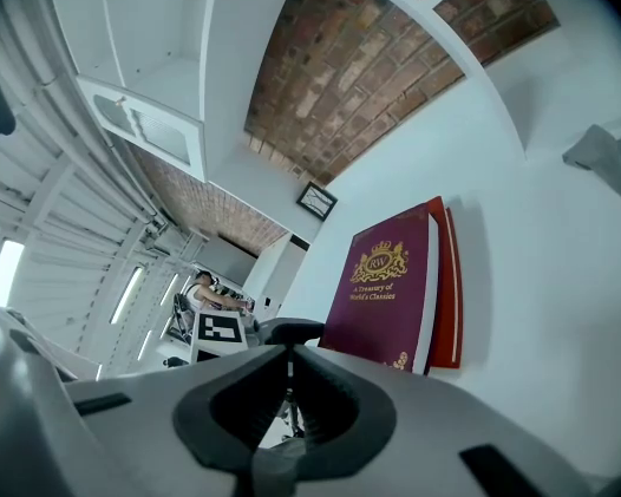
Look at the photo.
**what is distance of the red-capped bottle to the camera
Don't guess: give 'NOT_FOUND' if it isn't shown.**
NOT_FOUND

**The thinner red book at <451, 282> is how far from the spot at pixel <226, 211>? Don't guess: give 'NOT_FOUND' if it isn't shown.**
73.0 inches

